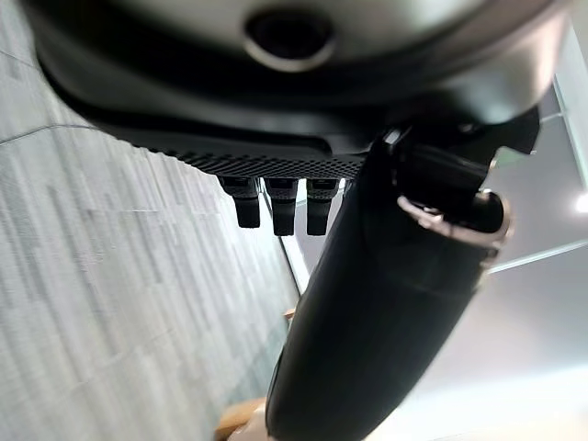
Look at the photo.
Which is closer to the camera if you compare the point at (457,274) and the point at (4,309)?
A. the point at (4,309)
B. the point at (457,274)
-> B
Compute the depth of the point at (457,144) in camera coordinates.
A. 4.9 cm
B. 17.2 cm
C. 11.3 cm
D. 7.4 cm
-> D
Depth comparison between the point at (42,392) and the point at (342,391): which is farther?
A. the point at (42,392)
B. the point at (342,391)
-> A
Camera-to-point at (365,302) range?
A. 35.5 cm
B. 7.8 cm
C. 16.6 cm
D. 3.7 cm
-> B
